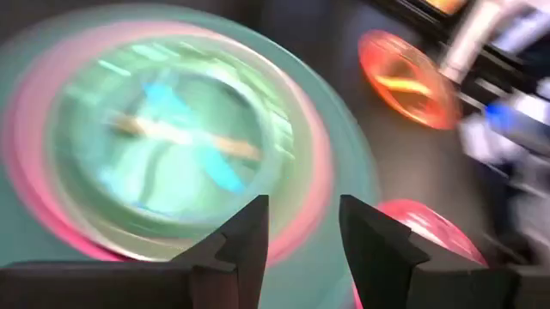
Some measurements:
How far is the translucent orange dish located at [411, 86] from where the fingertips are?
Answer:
14.4 in
